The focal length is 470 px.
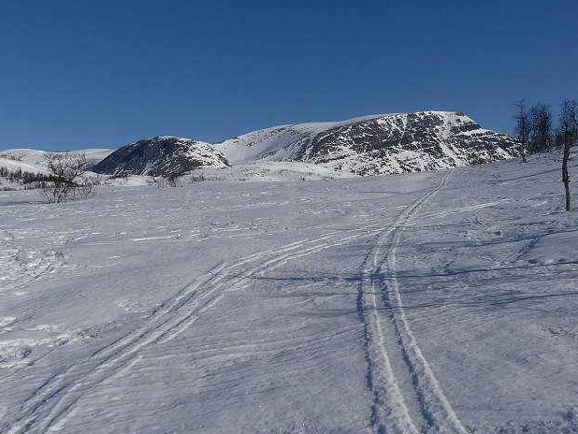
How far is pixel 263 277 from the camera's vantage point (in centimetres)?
970

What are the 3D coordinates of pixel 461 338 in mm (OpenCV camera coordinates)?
(2154, 1533, 5823)

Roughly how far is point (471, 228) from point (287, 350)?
30.2 ft

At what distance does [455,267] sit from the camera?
30.9 feet

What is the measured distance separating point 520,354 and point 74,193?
27.7 meters

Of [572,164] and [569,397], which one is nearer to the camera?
[569,397]

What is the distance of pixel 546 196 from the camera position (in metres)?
19.2

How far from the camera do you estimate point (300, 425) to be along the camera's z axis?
4.16m

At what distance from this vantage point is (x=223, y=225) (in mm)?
16315

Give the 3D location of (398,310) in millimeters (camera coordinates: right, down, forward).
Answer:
(1668, 1440, 7101)

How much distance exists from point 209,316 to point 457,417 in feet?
14.6

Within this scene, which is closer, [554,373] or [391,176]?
[554,373]

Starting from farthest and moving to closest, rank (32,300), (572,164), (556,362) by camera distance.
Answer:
(572,164) > (32,300) > (556,362)

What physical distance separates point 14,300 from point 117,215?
10824 mm

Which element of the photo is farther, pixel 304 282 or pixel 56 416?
pixel 304 282

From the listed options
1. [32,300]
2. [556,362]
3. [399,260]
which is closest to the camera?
[556,362]

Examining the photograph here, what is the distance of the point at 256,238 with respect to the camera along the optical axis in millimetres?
13915

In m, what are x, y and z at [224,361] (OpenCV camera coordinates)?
(-0.81, 1.83, 5.73)

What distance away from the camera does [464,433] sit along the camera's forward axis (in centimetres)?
373

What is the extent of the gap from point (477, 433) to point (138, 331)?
195 inches

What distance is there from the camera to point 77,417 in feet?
14.8

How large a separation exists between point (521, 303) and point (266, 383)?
4.14m

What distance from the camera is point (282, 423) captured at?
421 centimetres
